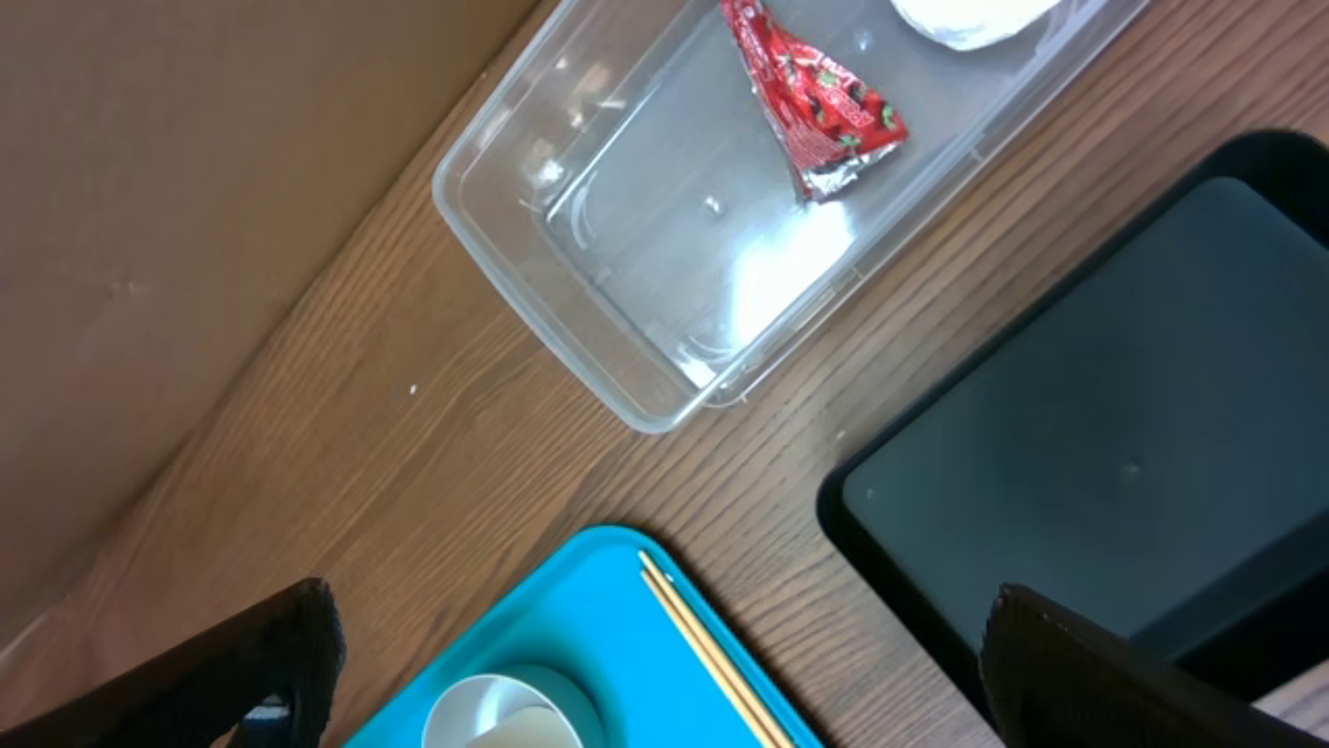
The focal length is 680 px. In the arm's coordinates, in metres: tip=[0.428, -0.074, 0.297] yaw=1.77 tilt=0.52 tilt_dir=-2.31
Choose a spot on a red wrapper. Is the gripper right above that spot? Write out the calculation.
Red wrapper: at (837, 125)
Going straight down, the gripper lands at: (830, 424)
Gap right in the image ≈ 0.003 m
Gap up in the image ≈ 0.163 m
Image right, in the arm's axes = (cos(yaw), sin(yaw)) = (cos(1.77), sin(1.77)) = (-0.198, 0.980)
Image up, in the arm's axes = (-sin(yaw), cos(yaw)) = (-0.980, -0.198)
Move = gap right × image right + gap up × image up = 0.003 × (-0.198, 0.980) + 0.163 × (-0.980, -0.198) = (-0.160, -0.029) m
Target = tip + move = (0.428, -0.074) + (-0.160, -0.029) = (0.268, -0.103) m
Length of the move = √((-0.160)² + (-0.029)²) = 0.163 m
Lined up (within 0.02 m)? 0.163 ≥ 0.02, so no
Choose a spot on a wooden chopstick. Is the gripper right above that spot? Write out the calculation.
Wooden chopstick: at (736, 682)
Going straight down, the gripper lands at: (830, 424)
Gap right in the image ≈ -0.052 m
Gap up in the image ≈ -0.156 m
Image right, in the arm's axes = (cos(yaw), sin(yaw)) = (cos(1.77), sin(1.77)) = (-0.198, 0.980)
Image up, in the arm's axes = (-sin(yaw), cos(yaw)) = (-0.980, -0.198)
Move = gap right × image right + gap up × image up = -0.052 × (-0.198, 0.980) + (-0.156) × (-0.980, -0.198) = (0.163, -0.020) m
Target = tip + move = (0.428, -0.074) + (0.163, -0.020) = (0.591, -0.094) m
Length of the move = √(0.163² + (-0.020)²) = 0.164 m
Lined up (within 0.02 m)? 0.164 ≥ 0.02, so no
